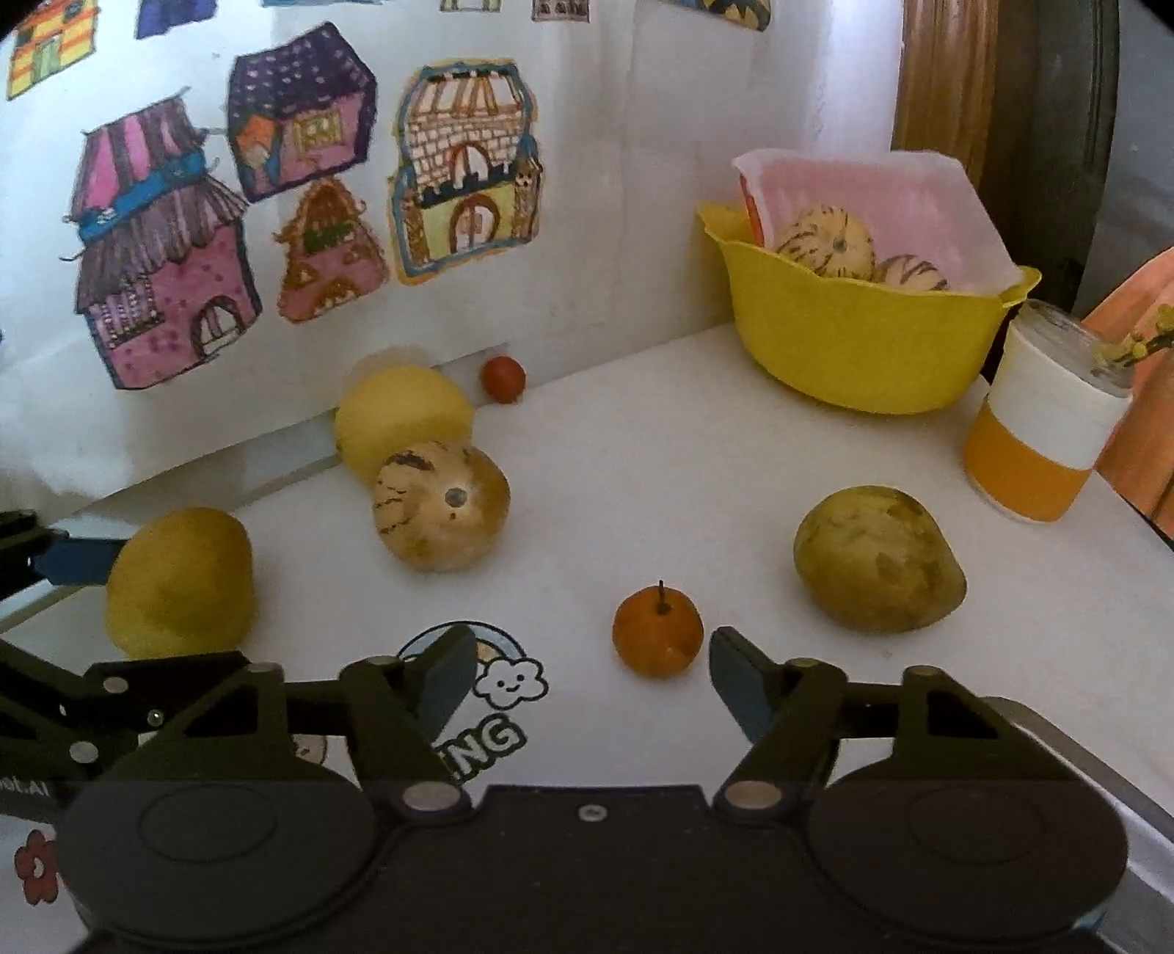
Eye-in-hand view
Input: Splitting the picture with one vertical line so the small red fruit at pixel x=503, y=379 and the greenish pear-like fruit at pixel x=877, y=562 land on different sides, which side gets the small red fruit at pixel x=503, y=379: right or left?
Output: left
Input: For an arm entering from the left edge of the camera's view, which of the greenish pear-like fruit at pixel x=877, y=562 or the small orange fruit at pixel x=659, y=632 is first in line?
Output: the small orange fruit
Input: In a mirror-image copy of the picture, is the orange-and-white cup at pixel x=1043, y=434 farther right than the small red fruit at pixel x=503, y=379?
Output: no
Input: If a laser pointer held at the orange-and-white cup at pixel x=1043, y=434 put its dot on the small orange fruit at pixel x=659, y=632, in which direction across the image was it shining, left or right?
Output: left
